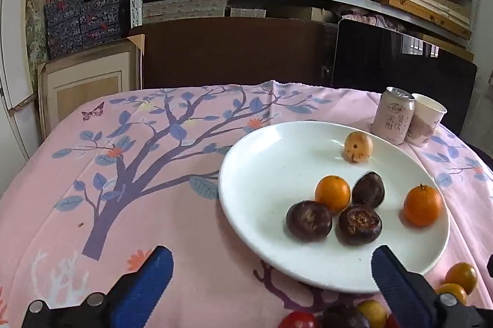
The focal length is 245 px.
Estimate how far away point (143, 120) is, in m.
0.378
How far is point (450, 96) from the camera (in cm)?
108.3
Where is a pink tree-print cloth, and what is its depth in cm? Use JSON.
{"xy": [136, 174], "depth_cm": 27.5}
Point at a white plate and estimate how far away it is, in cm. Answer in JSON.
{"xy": [267, 166], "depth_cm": 29.3}
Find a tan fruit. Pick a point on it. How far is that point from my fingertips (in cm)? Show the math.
Where the fingertips would meet: at (271, 244), depth ≈ 13.1 cm
Tan fruit: at (358, 152), depth ≈ 31.0 cm
Ahead = object depth - fingertip depth = 31.0 - 13.1 = 17.9 cm
Right of the fingertips ≈ 11.7 cm
Down from the fingertips ≈ -7.3 cm
Total distance = √(ahead² + right² + down²) = √(17.9² + 11.7² + (-7.3)²) = 22.6 cm
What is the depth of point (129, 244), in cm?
19.8
